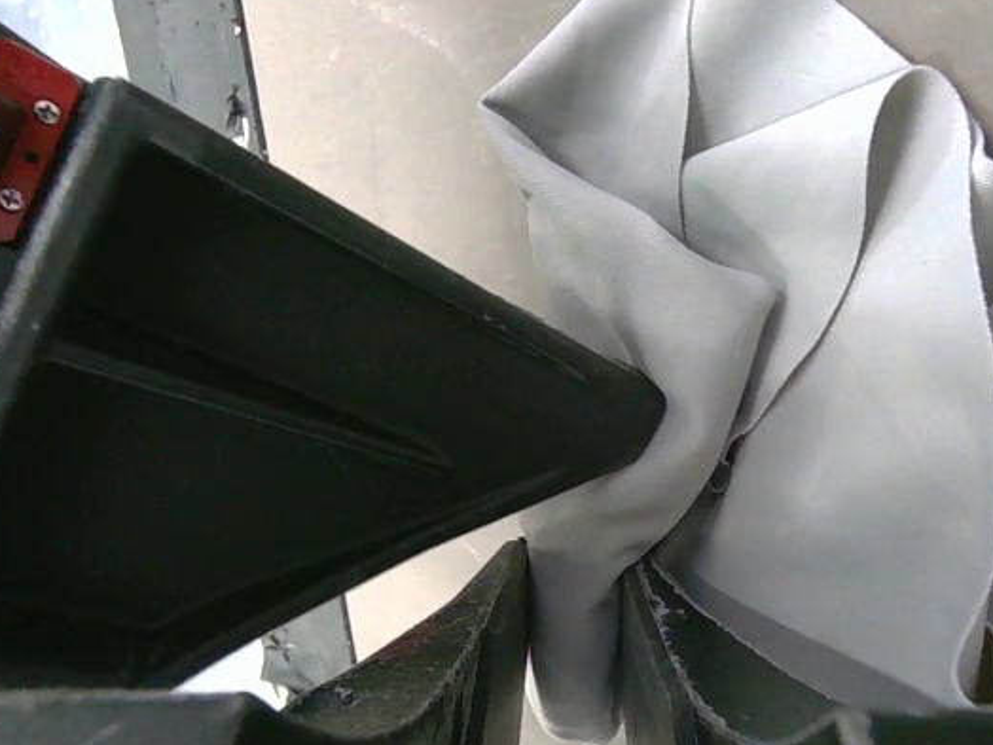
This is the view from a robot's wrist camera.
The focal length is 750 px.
| the cloth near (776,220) L-R distance from jaws | right 3.0 centimetres |
| jaw tips to the cloth forward along the approach axis | 1.2 centimetres |
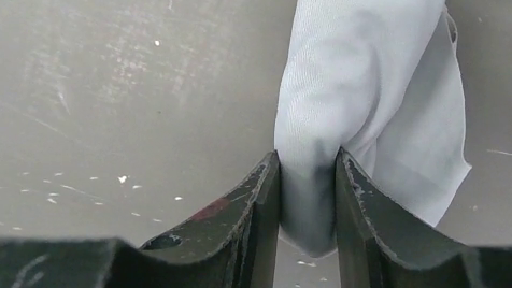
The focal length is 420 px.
| the cloth near (372,84) L-R distance from jaws | right 2.0 centimetres |
| jaw tips to the cloth near (372,84) forward along the approach axis | 0.7 centimetres |
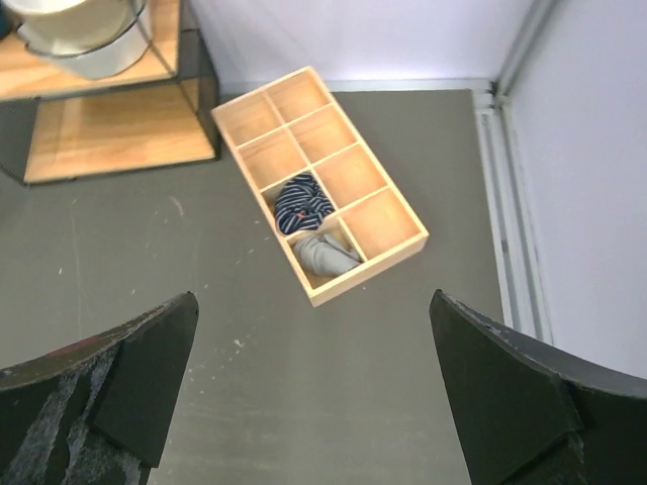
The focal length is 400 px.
| the dark blue white-striped garment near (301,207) L-R distance from jaws | left 2.2 centimetres |
| jaw tips to the dark blue white-striped garment forward along the approach axis | 27.4 centimetres |
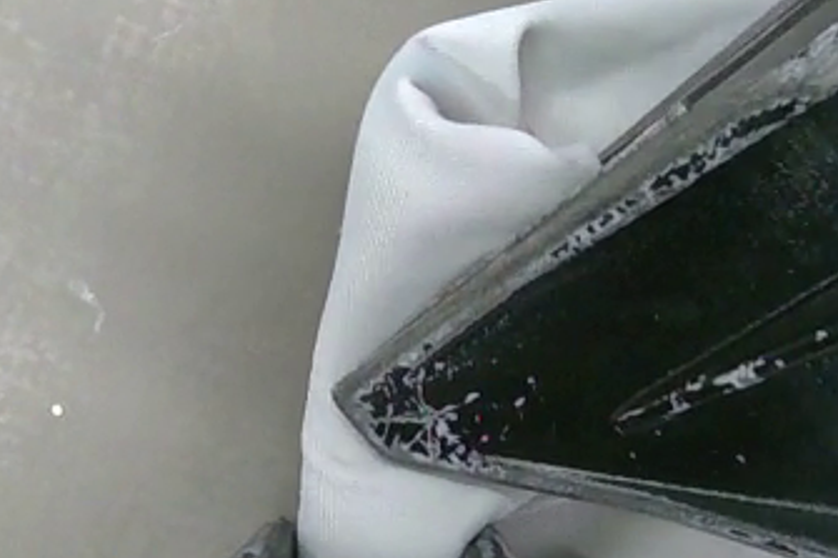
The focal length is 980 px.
| the cloth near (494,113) L-R distance from jaws | right 1.6 centimetres |
| jaw tips to the cloth forward along the approach axis | 3.2 centimetres |
